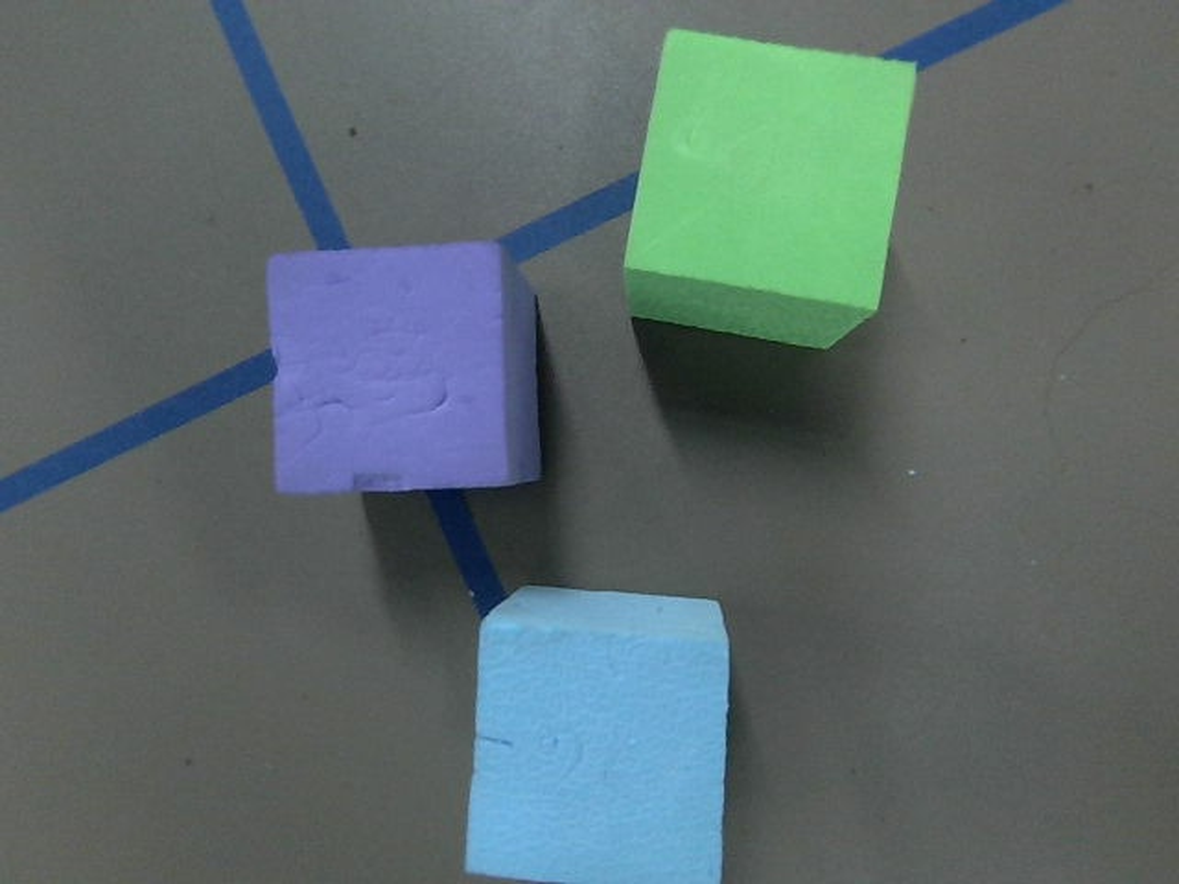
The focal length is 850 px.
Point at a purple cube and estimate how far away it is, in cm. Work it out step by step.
Location: (402, 348)
Opposite edges: (399, 247), (409, 488)
Span in pixels = √((409 - 399)² + (488 - 247)²) = 241 px
Actual span ≈ 5.9 cm
Distance = focal length × actual span / span in pixels = 850 × 5.9 / 241 = 20.8 cm
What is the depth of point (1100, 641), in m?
0.246
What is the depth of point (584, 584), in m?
0.260
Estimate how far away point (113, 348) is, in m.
0.276
